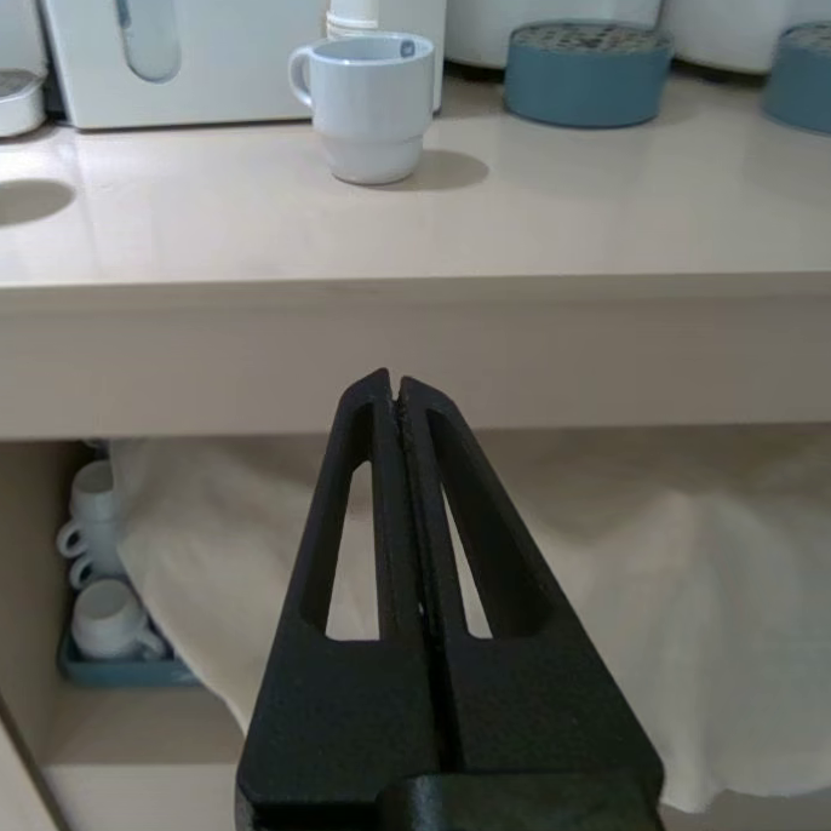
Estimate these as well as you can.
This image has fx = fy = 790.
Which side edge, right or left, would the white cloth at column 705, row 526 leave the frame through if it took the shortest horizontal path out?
right
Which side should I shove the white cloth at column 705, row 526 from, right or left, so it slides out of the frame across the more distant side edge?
right
